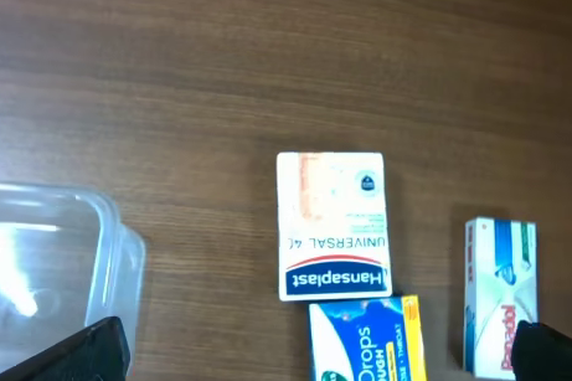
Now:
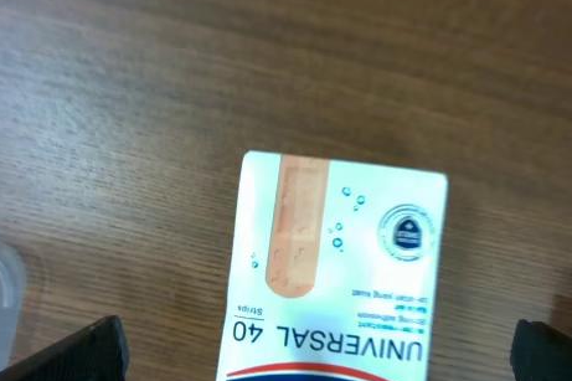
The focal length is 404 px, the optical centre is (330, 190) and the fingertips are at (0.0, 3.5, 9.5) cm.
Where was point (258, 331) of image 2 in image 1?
[299, 242]
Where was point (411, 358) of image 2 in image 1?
[380, 245]
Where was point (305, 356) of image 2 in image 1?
[326, 252]
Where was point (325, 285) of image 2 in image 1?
[331, 214]
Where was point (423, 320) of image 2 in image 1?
[382, 225]
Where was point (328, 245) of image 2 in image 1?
[329, 193]
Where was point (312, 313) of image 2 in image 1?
[326, 229]
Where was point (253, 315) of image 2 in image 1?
[295, 234]
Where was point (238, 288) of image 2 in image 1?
[286, 222]
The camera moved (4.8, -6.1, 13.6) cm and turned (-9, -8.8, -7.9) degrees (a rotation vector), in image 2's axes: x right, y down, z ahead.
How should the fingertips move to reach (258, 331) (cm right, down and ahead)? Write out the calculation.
Same point in image 1: (299, 242)
Lens distortion: small
Without the rotation = (299, 242) rotated by (9, 8.8, 7.9) degrees = (359, 178)
Parallax in y = 178 - 331 = -153 px
Pixels from centre = 178 - 190 = -12 px
Depth = (focal length · move down - pixels from centre · move ahead) / parallax = (404 · (-6.1) - (-12) · 13.6) / (-153) = (-2464.4 - (-163.2)) / (-153) = -2301.2 / (-153) = 15.0 cm
Right of the camera = (x - centre x) · depth / focal length = (258 - 330) · 15.0 / 404 = -2.7 cm
Down from the camera = (y - centre y) · depth / focal length = (331 - 190) · 15.0 / 404 = 5.2 cm
Offset = (right, down, depth) - fingertips = (-2.7, 5.2, 15.0) - (0.0, 3.5, 9.5) = (-2.7, 1.7, 5.5) cm
If I closed now, would that point be between the fingertips? no
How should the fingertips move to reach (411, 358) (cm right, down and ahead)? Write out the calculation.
Same point in image 1: (380, 245)
Lens distortion: small
Without the rotation = (380, 245) rotated by (9, 8.8, 7.9) degrees = (440, 193)
Parallax in y = 193 - 358 = -165 px
Pixels from centre = 193 - 190 = 3 px
Depth = (focal length · move down - pixels from centre · move ahead) / parallax = (404 · (-6.1) - 3 · 13.6) / (-165) = (-2464.4 - 40.8) / (-165) = -2505.2 / (-165) = 15.2 cm
Right of the camera = (x - centre x) · depth / focal length = (411 - 330) · 15.2 / 404 = 3.0 cm
Down from the camera = (y - centre y) · depth / focal length = (358 - 190) · 15.2 / 404 = 6.3 cm
Offset = (right, down, depth) - fingertips = (3.0, 6.3, 15.2) - (0.0, 3.5, 9.5) = (3.0, 2.8, 5.7) cm
If I closed now, would that point be between the fingertips? no
